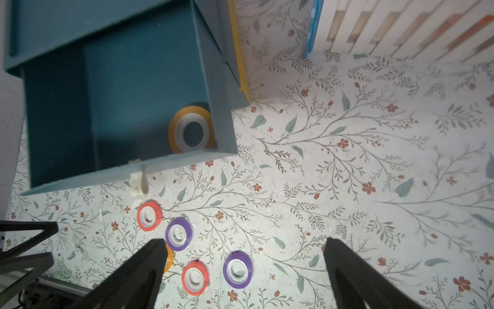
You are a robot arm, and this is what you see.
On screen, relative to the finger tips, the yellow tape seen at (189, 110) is higher.
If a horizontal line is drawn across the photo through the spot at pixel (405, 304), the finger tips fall above it.
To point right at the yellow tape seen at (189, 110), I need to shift 6.4 cm to the left and 4.0 cm up.
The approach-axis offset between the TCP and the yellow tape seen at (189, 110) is 13.0 cm.
